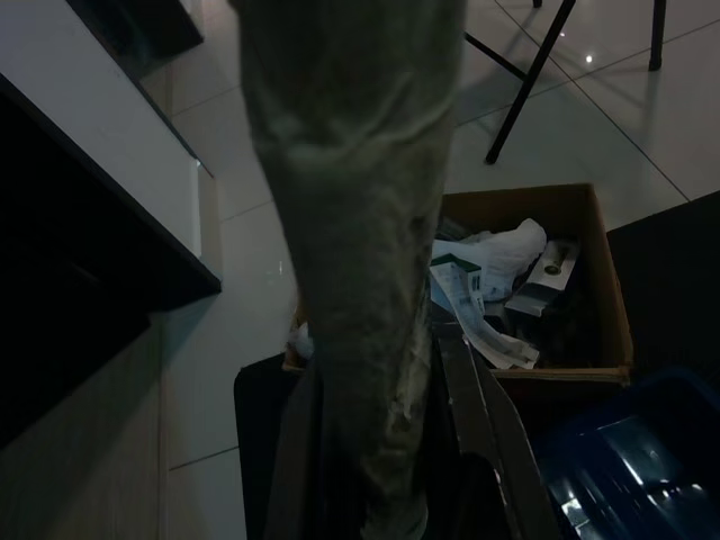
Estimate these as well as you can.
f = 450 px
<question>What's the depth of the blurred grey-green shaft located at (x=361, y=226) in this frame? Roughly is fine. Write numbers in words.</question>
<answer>five centimetres</answer>
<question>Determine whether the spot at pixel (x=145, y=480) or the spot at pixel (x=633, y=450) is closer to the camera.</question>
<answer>the spot at pixel (x=633, y=450)</answer>
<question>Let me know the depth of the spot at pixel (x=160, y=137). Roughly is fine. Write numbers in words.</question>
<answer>ninety-one centimetres</answer>
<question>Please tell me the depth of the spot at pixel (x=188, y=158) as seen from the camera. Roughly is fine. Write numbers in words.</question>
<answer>one hundred one centimetres</answer>
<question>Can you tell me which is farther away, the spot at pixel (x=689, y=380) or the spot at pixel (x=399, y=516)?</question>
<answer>the spot at pixel (x=689, y=380)</answer>
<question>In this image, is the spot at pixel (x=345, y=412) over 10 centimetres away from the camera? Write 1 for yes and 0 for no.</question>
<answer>0</answer>
